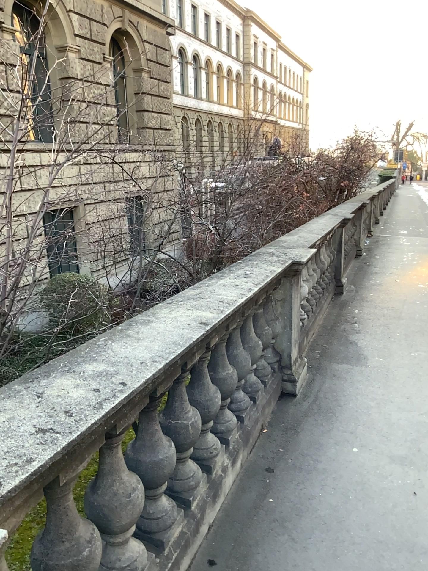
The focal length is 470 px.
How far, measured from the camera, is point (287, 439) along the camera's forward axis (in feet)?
9.61

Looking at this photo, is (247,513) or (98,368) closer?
(98,368)

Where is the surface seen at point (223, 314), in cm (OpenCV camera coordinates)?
(4, 15, 197)

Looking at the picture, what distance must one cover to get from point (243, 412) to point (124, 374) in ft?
5.29

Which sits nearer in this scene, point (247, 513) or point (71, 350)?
point (71, 350)

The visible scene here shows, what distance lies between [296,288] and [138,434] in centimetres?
214

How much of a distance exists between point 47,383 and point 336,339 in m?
3.78

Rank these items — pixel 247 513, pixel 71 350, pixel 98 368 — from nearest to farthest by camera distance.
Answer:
1. pixel 98 368
2. pixel 71 350
3. pixel 247 513

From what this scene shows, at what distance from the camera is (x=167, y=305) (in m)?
2.04

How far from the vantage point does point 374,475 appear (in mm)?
2594

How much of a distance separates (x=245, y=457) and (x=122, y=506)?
1267mm

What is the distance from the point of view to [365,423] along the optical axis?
3.11 metres

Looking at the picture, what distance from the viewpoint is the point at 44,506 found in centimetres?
125

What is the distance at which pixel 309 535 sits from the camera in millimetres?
2158

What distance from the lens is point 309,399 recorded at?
11.3 ft

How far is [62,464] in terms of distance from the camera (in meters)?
1.09

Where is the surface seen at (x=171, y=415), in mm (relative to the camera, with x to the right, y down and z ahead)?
(-169, 554, 1927)

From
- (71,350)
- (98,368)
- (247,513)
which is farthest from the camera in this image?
(247,513)

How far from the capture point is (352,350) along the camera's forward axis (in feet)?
14.4

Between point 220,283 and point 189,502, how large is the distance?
1.04 m

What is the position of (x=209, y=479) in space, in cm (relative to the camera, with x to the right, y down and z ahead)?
(-2, 96, 226)

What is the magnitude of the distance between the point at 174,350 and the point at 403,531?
4.97ft
